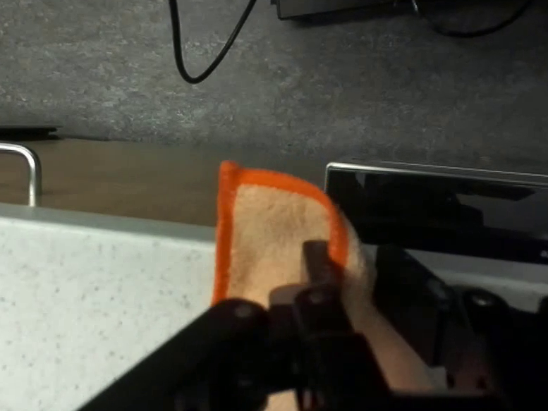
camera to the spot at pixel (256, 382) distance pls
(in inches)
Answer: Its depth is about 4.7 inches.
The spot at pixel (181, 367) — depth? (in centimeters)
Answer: The spot at pixel (181, 367) sits about 10.0 centimeters away.
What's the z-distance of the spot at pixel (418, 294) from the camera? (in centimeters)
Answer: It's roughly 13.6 centimeters from the lens.
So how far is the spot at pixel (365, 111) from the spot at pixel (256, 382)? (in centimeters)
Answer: The distance is about 94.7 centimeters.
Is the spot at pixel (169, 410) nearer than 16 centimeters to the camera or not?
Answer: yes
